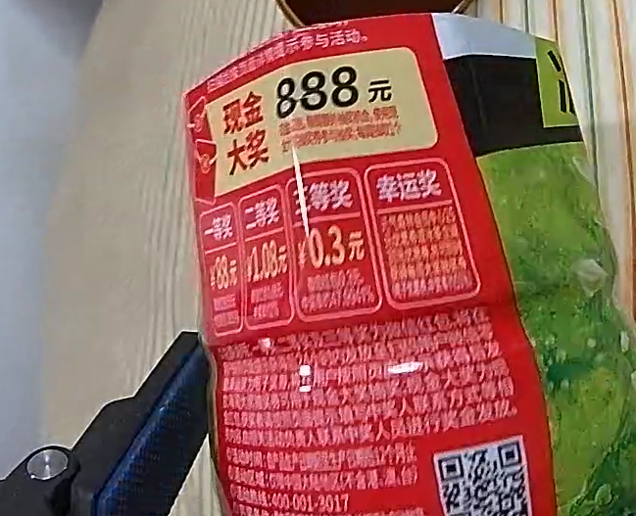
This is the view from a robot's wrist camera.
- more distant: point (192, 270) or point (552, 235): point (192, 270)
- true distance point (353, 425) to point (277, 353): 0.6 inches
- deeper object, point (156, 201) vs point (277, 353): point (156, 201)
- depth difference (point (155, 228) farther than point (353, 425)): 9.6 inches
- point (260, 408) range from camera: 3.4 inches
